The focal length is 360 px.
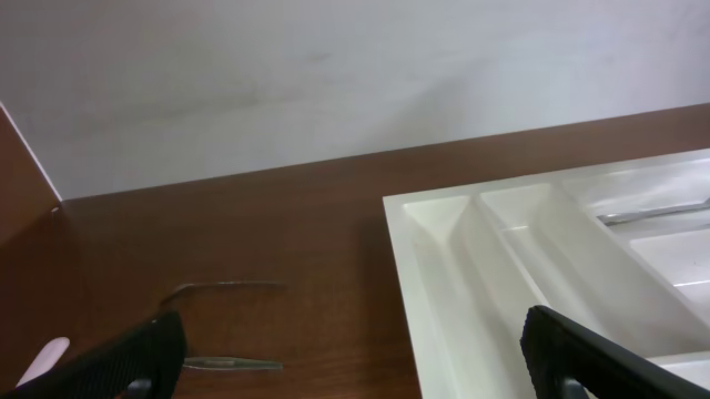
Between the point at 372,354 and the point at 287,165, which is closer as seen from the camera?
the point at 372,354

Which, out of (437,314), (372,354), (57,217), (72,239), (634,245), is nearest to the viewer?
(372,354)

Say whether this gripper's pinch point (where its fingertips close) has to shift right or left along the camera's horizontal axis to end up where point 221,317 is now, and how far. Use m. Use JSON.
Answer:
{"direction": "left", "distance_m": 0.126}

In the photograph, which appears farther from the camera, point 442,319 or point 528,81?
point 528,81

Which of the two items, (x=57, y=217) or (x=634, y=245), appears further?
(x=57, y=217)

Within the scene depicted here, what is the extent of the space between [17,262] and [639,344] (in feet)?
2.300

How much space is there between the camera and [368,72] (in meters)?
0.556

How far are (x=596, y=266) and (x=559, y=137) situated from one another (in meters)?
0.320

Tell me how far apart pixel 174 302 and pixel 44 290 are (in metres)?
0.186

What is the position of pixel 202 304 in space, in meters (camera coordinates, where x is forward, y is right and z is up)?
(0.357, -0.153, -0.104)

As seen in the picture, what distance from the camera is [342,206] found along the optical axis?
48.0 cm

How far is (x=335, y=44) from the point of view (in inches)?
21.11

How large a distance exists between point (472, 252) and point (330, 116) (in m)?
0.337

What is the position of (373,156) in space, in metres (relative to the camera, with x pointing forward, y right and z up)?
(0.602, 0.029, 0.072)

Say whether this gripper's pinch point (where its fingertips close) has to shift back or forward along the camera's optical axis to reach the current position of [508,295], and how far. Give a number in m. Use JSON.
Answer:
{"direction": "forward", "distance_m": 0.192}

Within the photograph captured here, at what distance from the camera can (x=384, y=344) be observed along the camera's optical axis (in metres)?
0.286

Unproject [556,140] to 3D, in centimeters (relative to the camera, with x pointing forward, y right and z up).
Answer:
(55.4, 31.0, 9.3)

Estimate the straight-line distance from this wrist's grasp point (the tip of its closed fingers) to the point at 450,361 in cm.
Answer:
20.2

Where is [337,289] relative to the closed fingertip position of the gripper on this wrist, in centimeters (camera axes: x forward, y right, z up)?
(25.2, -1.7, -5.3)

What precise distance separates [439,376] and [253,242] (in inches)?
11.60

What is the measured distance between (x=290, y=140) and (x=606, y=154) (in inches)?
18.51

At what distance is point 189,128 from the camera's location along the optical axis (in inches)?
23.28

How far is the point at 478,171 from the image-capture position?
1.656 ft

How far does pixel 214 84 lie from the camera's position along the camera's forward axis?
559 millimetres

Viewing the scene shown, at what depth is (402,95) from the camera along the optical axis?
0.574 m

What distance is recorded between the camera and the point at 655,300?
24.3 centimetres

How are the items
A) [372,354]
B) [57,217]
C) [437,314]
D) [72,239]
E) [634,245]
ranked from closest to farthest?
[372,354], [437,314], [634,245], [72,239], [57,217]
